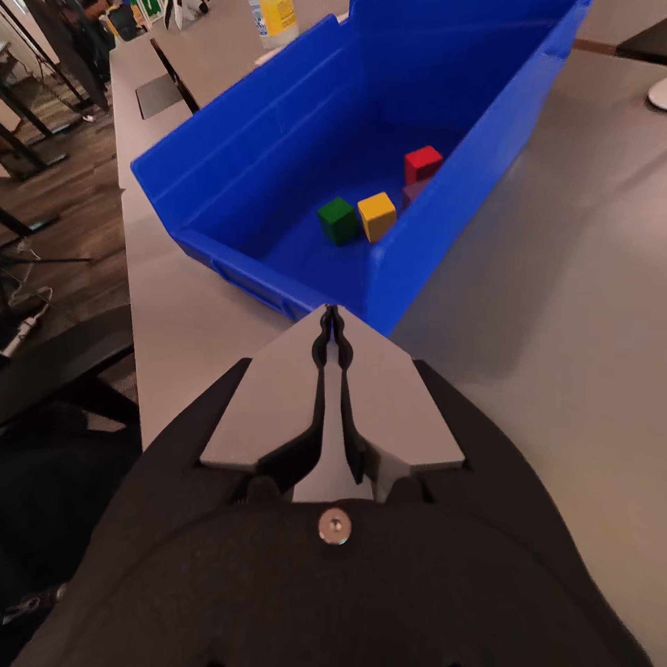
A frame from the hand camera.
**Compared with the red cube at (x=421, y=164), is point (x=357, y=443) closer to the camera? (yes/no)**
yes

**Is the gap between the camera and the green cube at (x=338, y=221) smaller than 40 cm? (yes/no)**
yes

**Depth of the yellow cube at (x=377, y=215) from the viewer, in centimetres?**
22.7 cm

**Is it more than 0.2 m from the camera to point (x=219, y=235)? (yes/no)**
yes

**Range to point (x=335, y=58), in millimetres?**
281 mm

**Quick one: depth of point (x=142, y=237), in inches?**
13.6 in

